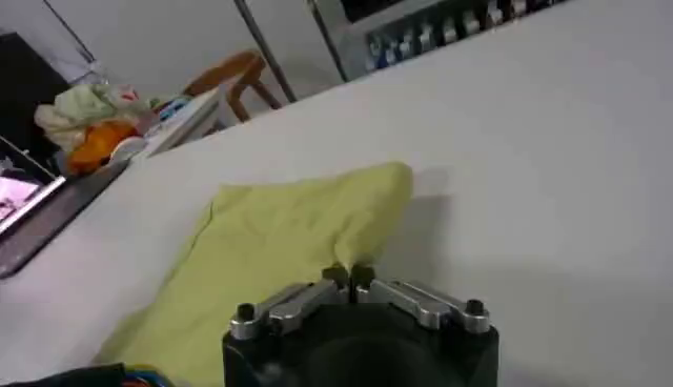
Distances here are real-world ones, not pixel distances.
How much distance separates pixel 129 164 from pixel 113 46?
1.845 meters

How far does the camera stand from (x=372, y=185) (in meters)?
0.295

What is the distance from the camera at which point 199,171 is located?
59.1 centimetres

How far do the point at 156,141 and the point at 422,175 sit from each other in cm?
86.3

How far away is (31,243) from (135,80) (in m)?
2.018

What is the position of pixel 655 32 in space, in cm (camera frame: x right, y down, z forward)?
(28.7, -15.3, 31.5)

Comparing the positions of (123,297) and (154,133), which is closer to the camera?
(123,297)

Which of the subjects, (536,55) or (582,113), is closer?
(582,113)

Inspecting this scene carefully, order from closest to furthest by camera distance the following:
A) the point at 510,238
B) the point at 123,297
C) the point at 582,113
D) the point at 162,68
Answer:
the point at 510,238 < the point at 582,113 < the point at 123,297 < the point at 162,68

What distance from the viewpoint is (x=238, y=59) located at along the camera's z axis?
1753 millimetres

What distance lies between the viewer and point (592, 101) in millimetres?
286

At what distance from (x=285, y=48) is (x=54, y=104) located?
1.156 m

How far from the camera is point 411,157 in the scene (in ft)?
1.123

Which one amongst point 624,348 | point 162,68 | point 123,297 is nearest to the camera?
point 624,348

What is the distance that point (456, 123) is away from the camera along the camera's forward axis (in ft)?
1.149

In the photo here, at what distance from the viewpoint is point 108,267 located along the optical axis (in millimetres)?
472

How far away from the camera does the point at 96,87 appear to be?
3.390 ft

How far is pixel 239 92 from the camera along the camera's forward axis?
1425mm

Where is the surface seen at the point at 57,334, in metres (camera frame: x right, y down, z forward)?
(-0.327, 0.156, 0.398)

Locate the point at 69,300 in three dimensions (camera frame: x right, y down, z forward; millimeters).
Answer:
(-356, 132, 452)

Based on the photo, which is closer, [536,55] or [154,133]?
[536,55]

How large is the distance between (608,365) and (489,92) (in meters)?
0.286

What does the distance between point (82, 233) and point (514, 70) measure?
0.736 meters
